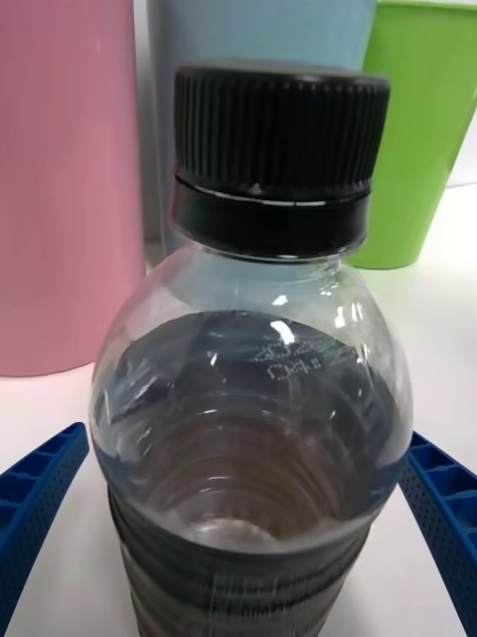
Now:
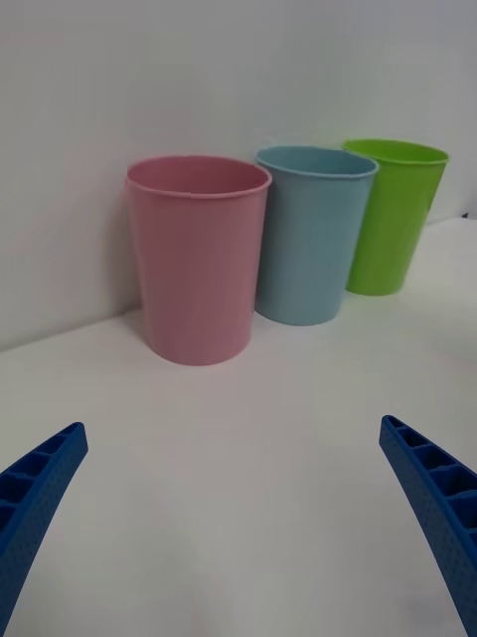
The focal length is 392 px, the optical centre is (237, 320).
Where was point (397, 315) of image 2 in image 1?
[410, 298]
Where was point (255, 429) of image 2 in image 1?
[58, 544]
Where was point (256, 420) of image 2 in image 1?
[73, 516]
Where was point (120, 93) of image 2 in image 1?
out of view
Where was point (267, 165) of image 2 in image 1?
out of view
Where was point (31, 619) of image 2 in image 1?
out of view
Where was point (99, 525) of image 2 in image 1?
out of view
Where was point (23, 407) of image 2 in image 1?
out of view
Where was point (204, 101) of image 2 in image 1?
out of view
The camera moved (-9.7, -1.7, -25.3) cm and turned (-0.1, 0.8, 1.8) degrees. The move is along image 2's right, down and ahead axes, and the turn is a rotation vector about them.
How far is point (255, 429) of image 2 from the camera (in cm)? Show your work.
Match in image 1: (58, 544)
Lens distortion: small
With the camera's turn undone = (58, 544) rotated by (0.1, -0.8, -1.8) degrees = (59, 550)
Parallax in x = 59 − 255 = -196 px
Pixels from centre = 59 − 237 = -178 px
Depth = (focal length × move right − pixels from centre × move ahead) ÷ parallax = (392 × (-9.7) − (-178) × (-25.3)) ÷ (-196) = (-3802.4 − 4503.4) ÷ (-196) = -8305.8 ÷ (-196) = 42.4 cm
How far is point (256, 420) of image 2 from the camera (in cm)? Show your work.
Match in image 1: (73, 516)
Lens distortion: small
With the camera's turn undone = (73, 516) rotated by (0.1, -0.8, -1.8) degrees = (73, 521)
Parallax in x = 73 − 256 = -183 px
Pixels from centre = 73 − 237 = -164 px
Depth = (focal length × move right − pixels from centre × move ahead) ÷ parallax = (392 × (-9.7) − (-164) × (-25.3)) ÷ (-183) = (-3802.4 − 4149.2) ÷ (-183) = -7951.6 ÷ (-183) = 43.5 cm
